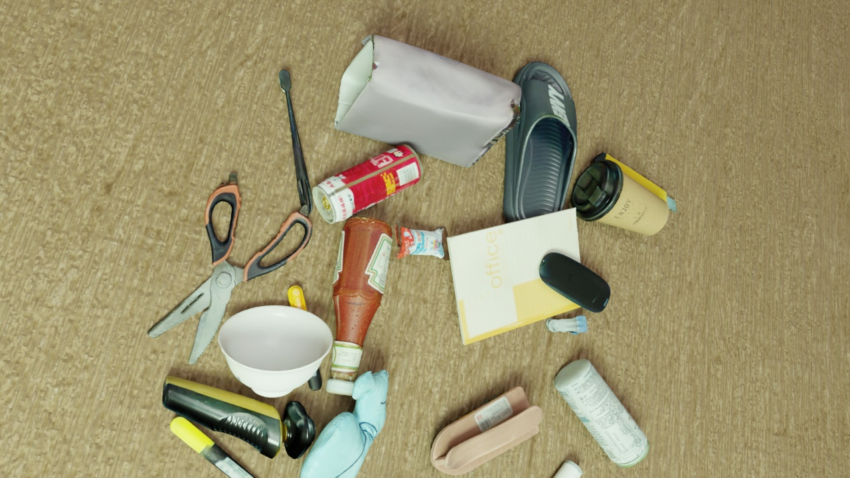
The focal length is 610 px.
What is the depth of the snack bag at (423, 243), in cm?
77.3
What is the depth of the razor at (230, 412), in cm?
65.0
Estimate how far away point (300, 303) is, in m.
0.699
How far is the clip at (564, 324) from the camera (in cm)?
85.1
